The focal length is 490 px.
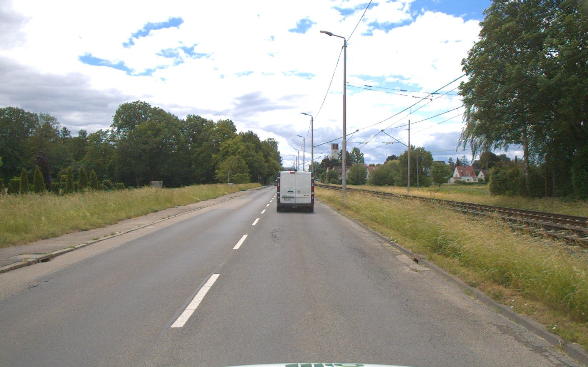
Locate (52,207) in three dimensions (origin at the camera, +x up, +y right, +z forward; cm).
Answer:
(-76, -731, 1470)

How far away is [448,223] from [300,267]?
2.87 m

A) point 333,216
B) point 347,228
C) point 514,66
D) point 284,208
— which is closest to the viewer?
point 347,228

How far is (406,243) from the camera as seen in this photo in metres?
11.4

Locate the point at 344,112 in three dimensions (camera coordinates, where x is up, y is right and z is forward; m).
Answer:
(3.49, 2.50, 26.66)

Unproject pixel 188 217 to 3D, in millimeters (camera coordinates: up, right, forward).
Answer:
(-1524, -4713, 21135)

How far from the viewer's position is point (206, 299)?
636 cm

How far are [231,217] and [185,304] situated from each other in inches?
590

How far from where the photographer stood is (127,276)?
8169mm

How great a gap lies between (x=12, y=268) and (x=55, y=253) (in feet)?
5.79

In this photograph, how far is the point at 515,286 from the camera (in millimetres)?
6825

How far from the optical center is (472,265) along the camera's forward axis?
8497 mm

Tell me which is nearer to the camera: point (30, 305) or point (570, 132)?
point (30, 305)

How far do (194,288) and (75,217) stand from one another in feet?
35.2

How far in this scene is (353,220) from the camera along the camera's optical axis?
64.1 feet

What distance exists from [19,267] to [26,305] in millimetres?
3000

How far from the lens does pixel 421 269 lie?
28.8 ft

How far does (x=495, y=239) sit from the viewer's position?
22.4 feet

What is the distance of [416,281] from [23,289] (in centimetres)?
595

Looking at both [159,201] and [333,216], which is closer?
[333,216]

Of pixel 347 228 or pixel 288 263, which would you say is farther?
pixel 347 228

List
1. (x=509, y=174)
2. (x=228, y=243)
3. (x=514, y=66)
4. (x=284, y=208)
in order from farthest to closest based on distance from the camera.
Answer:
(x=509, y=174) → (x=514, y=66) → (x=284, y=208) → (x=228, y=243)

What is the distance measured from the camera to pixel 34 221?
553 inches
